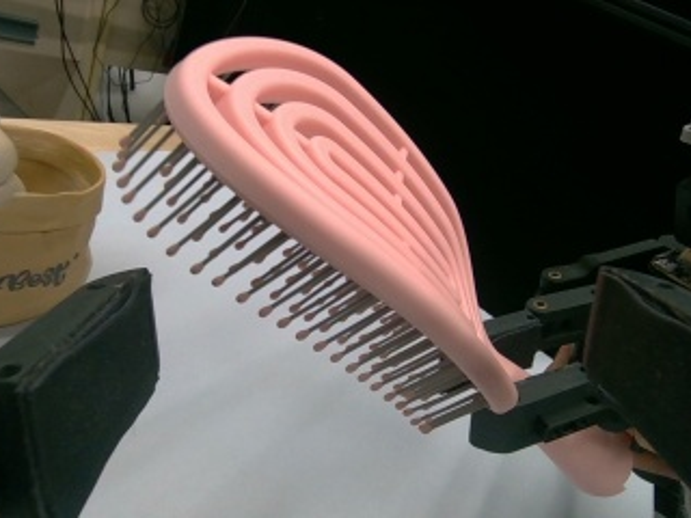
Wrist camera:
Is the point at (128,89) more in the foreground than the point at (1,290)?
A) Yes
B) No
B) No
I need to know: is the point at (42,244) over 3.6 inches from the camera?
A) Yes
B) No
A) Yes
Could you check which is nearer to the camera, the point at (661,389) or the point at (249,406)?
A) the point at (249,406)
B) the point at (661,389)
B) the point at (661,389)
